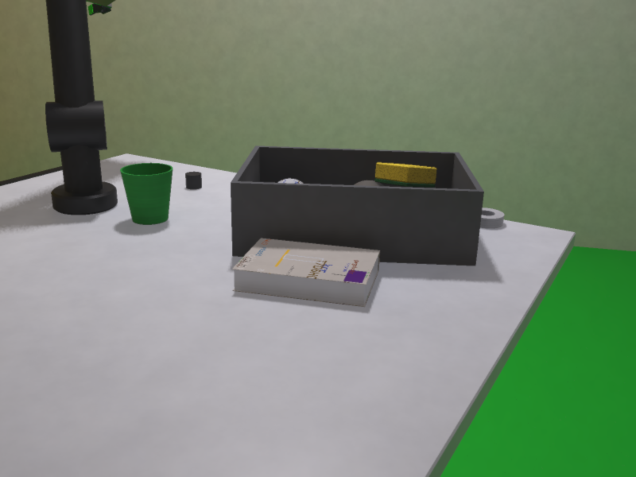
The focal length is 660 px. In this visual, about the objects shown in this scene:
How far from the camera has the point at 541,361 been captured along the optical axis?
2.51 m

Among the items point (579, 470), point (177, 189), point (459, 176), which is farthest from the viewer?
point (579, 470)

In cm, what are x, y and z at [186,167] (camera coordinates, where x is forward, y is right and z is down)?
(155.7, -31.1, -16.8)

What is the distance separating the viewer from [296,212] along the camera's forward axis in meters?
1.01

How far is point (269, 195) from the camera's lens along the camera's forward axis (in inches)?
39.40

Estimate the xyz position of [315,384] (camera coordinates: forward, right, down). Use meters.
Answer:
(0.703, -0.003, 0.156)

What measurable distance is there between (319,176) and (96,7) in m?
0.80

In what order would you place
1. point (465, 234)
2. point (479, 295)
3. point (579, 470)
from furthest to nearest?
point (579, 470), point (465, 234), point (479, 295)

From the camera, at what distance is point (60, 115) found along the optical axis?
116.3 cm

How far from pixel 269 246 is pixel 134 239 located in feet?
0.84

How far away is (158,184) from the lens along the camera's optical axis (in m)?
1.14

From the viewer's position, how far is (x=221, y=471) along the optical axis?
57.3 cm

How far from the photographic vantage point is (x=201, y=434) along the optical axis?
0.62 metres

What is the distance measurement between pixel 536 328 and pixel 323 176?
1833 millimetres

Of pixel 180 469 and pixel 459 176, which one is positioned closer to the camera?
pixel 180 469

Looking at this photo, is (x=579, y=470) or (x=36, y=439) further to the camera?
(x=579, y=470)

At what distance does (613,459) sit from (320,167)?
140.7cm

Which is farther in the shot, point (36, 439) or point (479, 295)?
point (479, 295)

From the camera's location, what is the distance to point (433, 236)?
3.309 ft

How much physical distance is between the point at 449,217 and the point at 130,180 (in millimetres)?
542

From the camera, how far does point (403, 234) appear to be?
101.0cm

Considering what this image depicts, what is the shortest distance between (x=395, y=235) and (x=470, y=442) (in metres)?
1.27

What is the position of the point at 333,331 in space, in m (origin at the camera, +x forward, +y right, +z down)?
(0.815, 0.019, 0.114)
